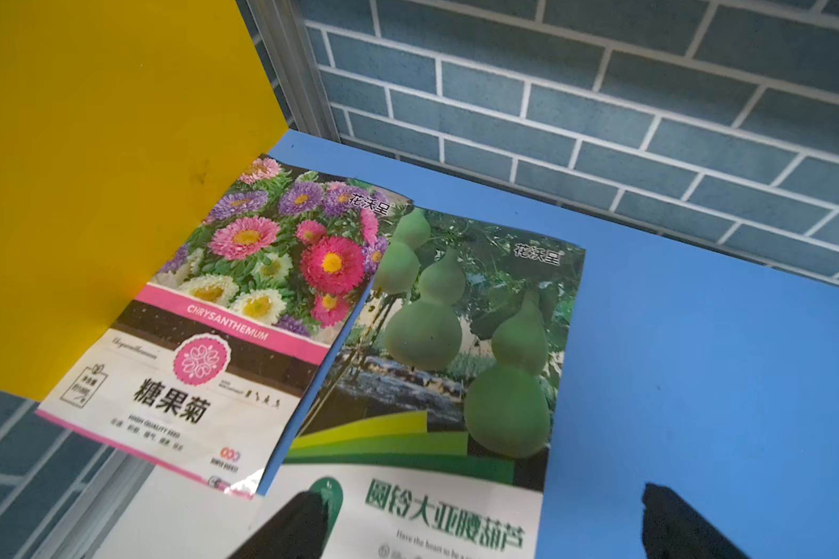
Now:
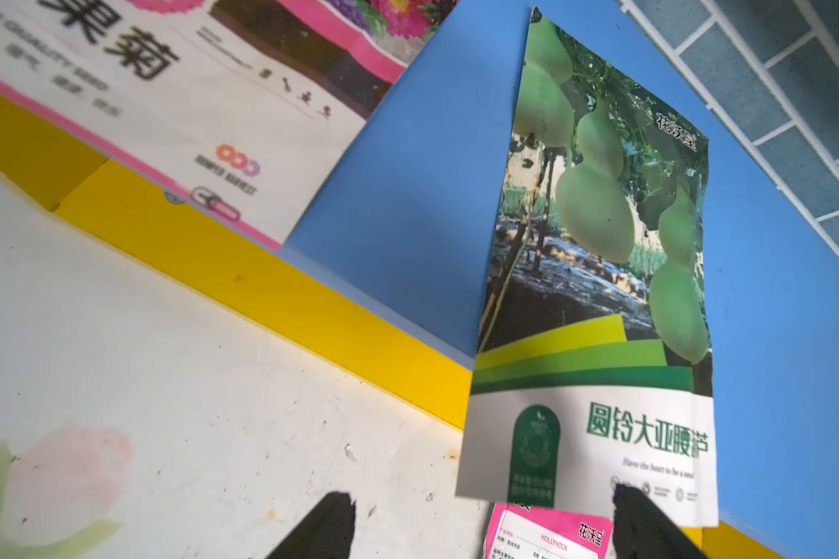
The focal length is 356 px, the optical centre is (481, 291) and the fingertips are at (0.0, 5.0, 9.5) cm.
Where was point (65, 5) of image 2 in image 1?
[166, 402]
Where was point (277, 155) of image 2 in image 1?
[249, 443]
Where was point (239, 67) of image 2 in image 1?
[237, 395]
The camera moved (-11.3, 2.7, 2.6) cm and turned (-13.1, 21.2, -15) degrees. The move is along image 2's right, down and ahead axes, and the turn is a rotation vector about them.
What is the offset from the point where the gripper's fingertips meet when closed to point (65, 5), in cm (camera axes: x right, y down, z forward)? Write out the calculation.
Same point in image 1: (166, 402)
Lens distortion: small
Without the rotation = (166, 402) rotated by (13.1, -21.2, 15) degrees = (-213, 200)
Shift in x = -213 - 65 = -278 px
Pixels from centre = -213 - 481 = -694 px
Depth = (focal length * move right - pixels from centre * move ahead) / shift = (356 * (-11.3) - (-694) * 2.6) / (-278) = (-4022.8 - (-1804.4)) / (-278) = -2218.4 / (-278) = 8.0 cm
Right of the camera: about -9.3 cm
Down from the camera: about -6.1 cm
From the fingertips = (right, down, depth) - fingertips = (-9.3, -6.1, 8.0) - (0.0, 5.0, 9.5) = (-9.3, -11.1, -1.5) cm
Between the fingers? no
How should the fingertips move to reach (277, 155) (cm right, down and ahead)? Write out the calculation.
Same point in image 1: (249, 443)
Lens distortion: small
Without the rotation = (249, 443) rotated by (13.1, -21.2, 15) degrees = (-24, 291)
Shift in x = -24 - 277 = -301 px
Pixels from centre = -24 - 481 = -505 px
Depth = (focal length * move right - pixels from centre * move ahead) / shift = (356 * (-11.3) - (-505) * 2.6) / (-301) = (-4022.8 - (-1313)) / (-301) = -2709.8 / (-301) = 9.0 cm
Right of the camera: about -5.2 cm
Down from the camera: about -3.2 cm
From the fingertips = (right, down, depth) - fingertips = (-5.2, -3.2, 9.0) - (0.0, 5.0, 9.5) = (-5.2, -8.2, -0.5) cm
Between the fingers? no
